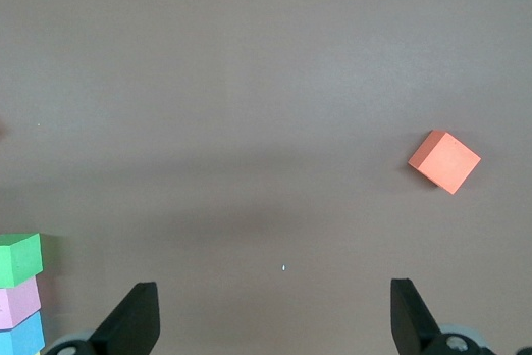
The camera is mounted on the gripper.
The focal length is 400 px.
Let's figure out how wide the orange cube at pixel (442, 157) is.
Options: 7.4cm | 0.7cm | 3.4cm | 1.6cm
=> 7.4cm
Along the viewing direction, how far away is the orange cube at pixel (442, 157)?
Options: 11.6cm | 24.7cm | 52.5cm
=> 52.5cm
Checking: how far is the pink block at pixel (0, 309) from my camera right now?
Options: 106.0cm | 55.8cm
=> 55.8cm
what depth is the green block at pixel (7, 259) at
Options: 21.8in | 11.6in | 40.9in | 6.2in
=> 21.8in
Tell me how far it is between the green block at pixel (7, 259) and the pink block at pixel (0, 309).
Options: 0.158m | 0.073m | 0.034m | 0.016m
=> 0.073m
